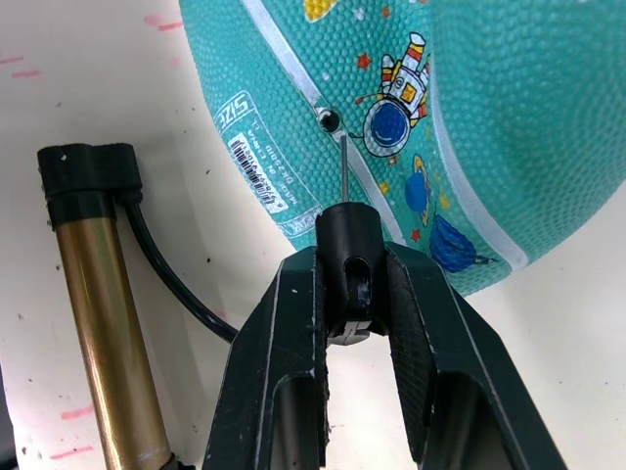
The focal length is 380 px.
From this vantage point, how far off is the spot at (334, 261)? 9.1 cm
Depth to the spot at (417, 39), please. 11.6 cm
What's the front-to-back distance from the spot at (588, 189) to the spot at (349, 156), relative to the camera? 3.6 cm
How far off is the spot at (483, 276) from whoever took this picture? 11.0 cm
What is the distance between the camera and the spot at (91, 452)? 21.3 cm
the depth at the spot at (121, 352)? 18.6 cm
